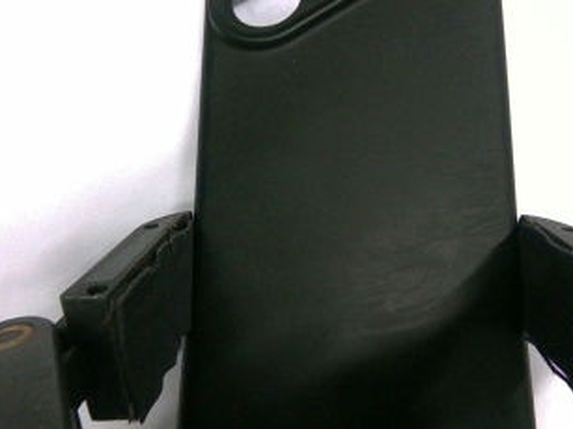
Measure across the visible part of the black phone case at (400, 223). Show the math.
Physical span ≈ 6.7 cm
Opposite edges: (196, 223), (514, 223)
Span in the image = 514 - 196 = 318 px
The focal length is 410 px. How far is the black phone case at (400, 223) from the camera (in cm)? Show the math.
Depth = focal length * physical span / span in the image = 410 * 6.7 / 318 = 8.6 cm
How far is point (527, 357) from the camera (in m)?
0.08
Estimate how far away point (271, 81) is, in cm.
9.0
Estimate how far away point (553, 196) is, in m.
0.11
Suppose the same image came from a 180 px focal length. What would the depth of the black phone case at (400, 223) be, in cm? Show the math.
Depth = focal length * physical span / span in the image = 180 * 6.7 / 318 = 3.8 cm
